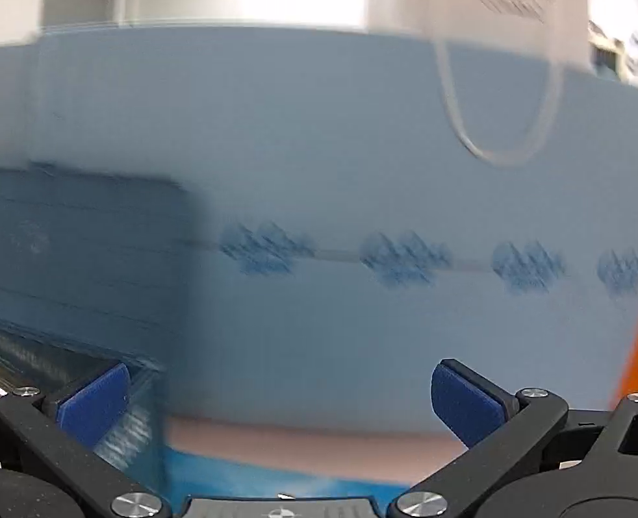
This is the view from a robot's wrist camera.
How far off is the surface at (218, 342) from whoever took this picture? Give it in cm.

31.6 centimetres

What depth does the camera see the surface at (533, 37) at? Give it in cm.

28.3 centimetres

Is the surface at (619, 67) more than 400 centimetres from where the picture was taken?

no

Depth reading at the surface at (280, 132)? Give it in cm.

27.6 centimetres

